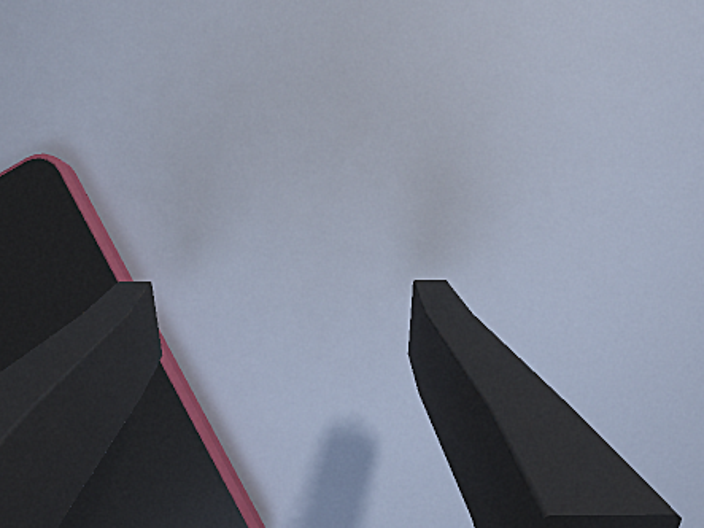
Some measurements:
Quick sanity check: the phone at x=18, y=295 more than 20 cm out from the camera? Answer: No.
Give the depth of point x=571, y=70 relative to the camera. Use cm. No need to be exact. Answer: 17 cm.
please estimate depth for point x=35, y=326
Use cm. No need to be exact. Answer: 15 cm.
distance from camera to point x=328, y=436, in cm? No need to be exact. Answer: 15 cm.
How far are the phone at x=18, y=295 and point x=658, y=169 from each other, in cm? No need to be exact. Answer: 20 cm.
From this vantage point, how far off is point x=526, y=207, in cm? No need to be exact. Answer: 16 cm.
